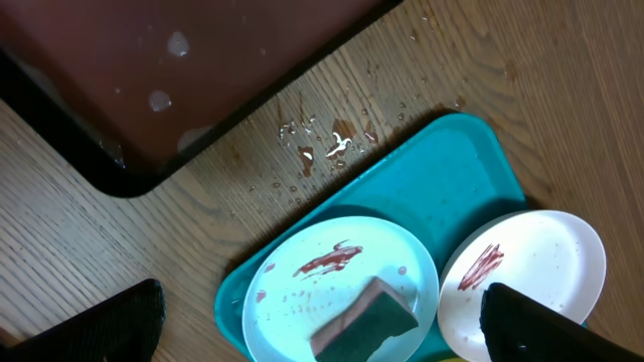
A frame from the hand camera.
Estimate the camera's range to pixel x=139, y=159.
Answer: Roughly 24.7 cm from the viewpoint.
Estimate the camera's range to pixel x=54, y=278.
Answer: Roughly 25.8 cm from the viewpoint.
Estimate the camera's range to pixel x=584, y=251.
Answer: Roughly 33.4 cm from the viewpoint.
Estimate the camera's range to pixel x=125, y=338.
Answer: Roughly 7.7 cm from the viewpoint.
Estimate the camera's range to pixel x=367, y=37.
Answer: Roughly 26.7 cm from the viewpoint.
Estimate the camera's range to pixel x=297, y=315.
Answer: Roughly 31.1 cm from the viewpoint.
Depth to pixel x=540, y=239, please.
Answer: About 33.7 cm from the camera.
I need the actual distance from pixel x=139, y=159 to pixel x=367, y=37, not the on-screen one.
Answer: roughly 20.4 cm
